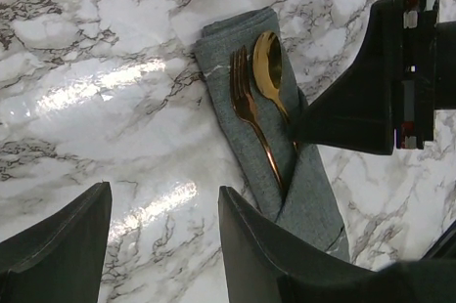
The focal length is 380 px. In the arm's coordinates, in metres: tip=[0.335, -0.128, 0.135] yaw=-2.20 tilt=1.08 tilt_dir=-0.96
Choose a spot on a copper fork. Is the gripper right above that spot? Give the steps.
Copper fork: at (245, 106)
Where the gripper would land: (74, 193)
Error right in the image: about 0.130 m
Error up in the image: about 0.068 m
Image right, in the arm's axes = (cos(yaw), sin(yaw)) = (cos(-2.20), sin(-2.20)) = (-0.589, -0.808)
Image up, in the arm's axes = (-sin(yaw), cos(yaw)) = (0.808, -0.589)
Move = error right * image right + error up * image up = 0.130 * (-0.589, -0.808) + 0.068 * (0.808, -0.589) = (-0.022, -0.145) m
New position = tip + move = (0.335, -0.128) + (-0.022, -0.145) = (0.313, -0.273) m
Distance to move = sqrt((-0.022)^2 + (-0.145)^2) = 0.147 m
Lined up (within 0.02 m)? 0.147 >= 0.02, so no
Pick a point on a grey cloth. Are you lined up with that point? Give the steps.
Grey cloth: at (309, 215)
Where the gripper would land: (74, 193)
Error right in the image: about 0.199 m
Error up in the image: about -0.021 m
Image right, in the arm's axes = (cos(yaw), sin(yaw)) = (cos(-2.20), sin(-2.20)) = (-0.589, -0.808)
Image up, in the arm's axes = (-sin(yaw), cos(yaw)) = (0.808, -0.589)
Move = error right * image right + error up * image up = 0.199 * (-0.589, -0.808) + (-0.021) * (0.808, -0.589) = (-0.134, -0.148) m
New position = tip + move = (0.335, -0.128) + (-0.134, -0.148) = (0.201, -0.276) m
Distance to move = sqrt((-0.134)^2 + (-0.148)^2) = 0.200 m
Lined up (within 0.02 m)? 0.200 >= 0.02, so no
